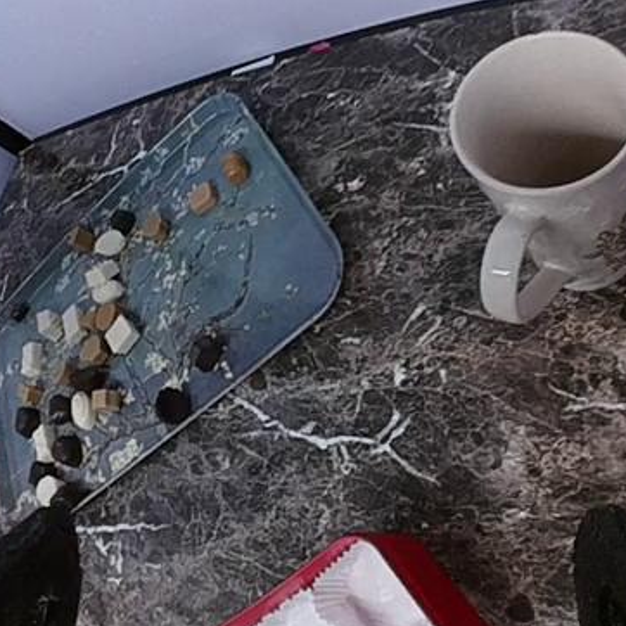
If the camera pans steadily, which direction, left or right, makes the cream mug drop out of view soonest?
left

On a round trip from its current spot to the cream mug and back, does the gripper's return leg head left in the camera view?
yes

